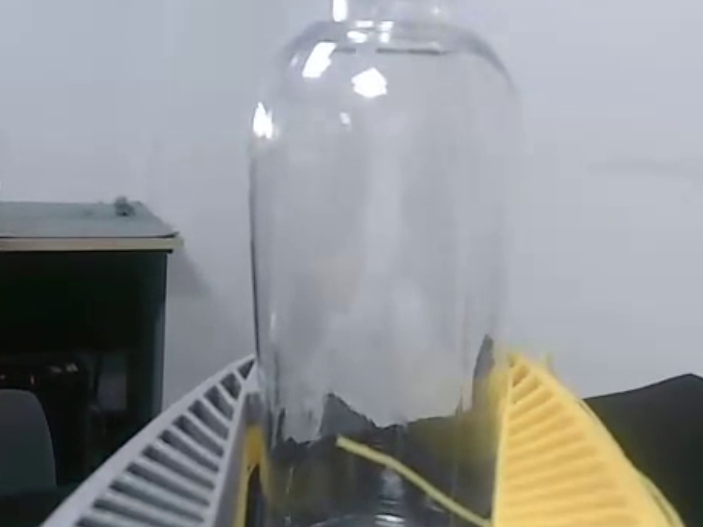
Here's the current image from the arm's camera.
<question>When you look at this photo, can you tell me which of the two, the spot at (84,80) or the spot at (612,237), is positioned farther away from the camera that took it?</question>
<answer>The spot at (84,80)</answer>
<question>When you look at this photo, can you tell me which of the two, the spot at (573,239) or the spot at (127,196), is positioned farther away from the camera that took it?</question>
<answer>The spot at (127,196)</answer>
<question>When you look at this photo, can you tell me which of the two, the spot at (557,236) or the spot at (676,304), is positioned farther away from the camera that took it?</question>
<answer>The spot at (557,236)</answer>
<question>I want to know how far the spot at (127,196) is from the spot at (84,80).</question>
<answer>265mm</answer>
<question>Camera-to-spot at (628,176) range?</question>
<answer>591mm</answer>
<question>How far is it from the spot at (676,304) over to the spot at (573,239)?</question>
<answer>118mm</answer>
